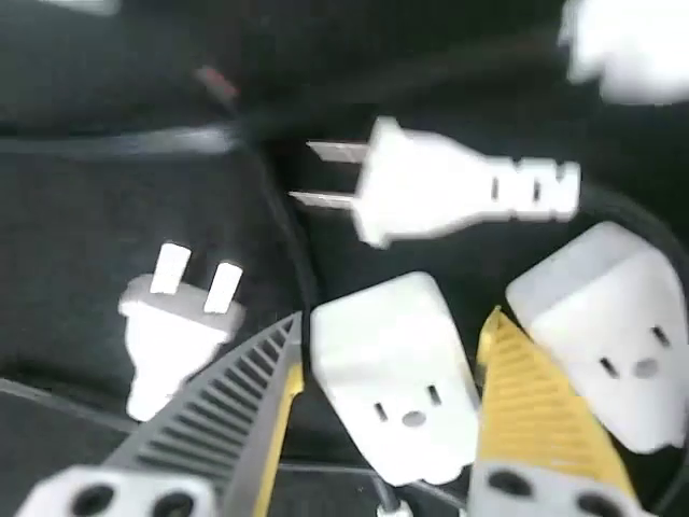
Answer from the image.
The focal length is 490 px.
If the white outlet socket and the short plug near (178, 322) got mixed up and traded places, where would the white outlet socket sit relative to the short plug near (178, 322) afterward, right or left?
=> left
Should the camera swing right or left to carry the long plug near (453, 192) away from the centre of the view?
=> left
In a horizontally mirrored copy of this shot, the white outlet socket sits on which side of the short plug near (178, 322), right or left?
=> left
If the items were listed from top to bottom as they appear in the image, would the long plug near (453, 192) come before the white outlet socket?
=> yes
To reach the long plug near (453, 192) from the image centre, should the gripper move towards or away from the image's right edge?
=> towards
